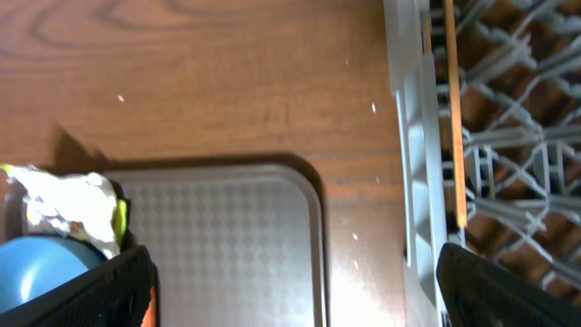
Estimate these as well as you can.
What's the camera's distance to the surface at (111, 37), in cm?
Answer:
Looks like 35.5 cm.
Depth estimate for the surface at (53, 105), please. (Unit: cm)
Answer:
I'd estimate 37.7 cm.
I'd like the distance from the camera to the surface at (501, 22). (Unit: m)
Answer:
Looks like 0.255 m.
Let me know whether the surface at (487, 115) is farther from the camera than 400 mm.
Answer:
no
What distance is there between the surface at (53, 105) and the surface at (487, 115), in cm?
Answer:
Around 49.6 cm.
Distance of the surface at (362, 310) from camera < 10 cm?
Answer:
no
